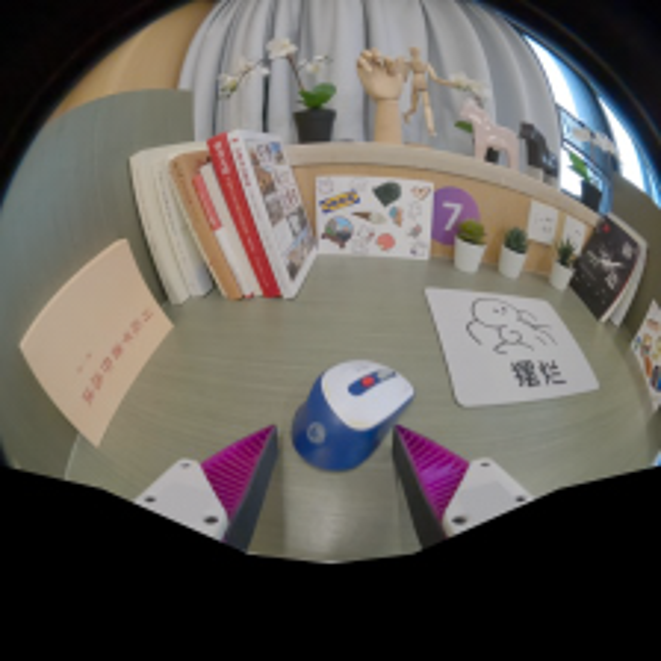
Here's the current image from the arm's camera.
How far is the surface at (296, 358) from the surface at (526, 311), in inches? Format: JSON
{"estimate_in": 14.1}
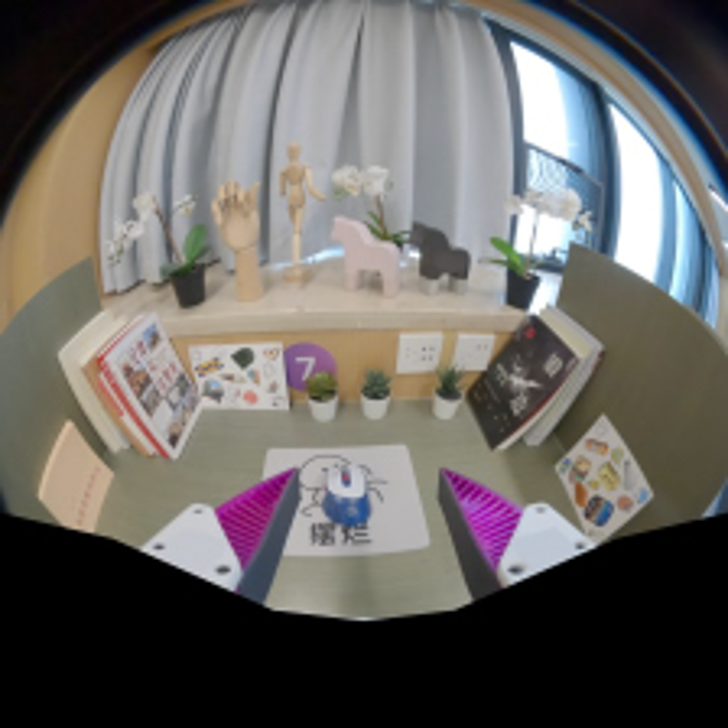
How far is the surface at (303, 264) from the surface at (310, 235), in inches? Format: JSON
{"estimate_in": 3.9}
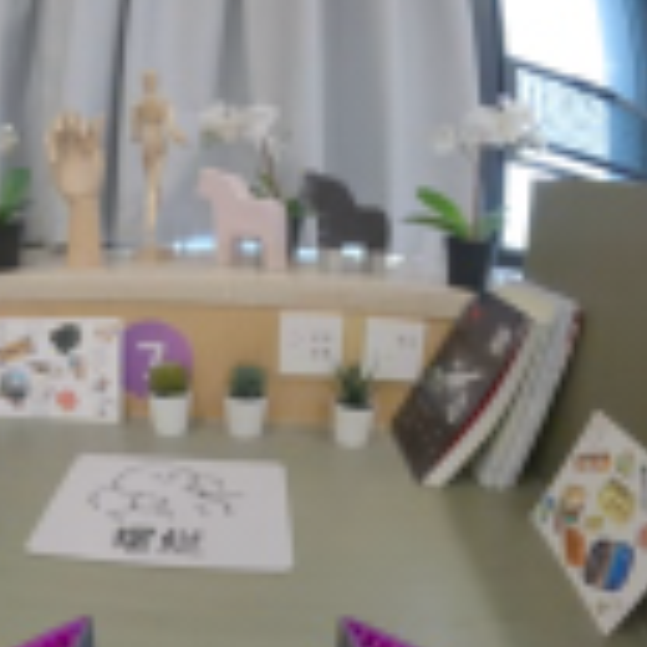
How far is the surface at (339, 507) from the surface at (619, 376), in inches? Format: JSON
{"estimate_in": 13.9}
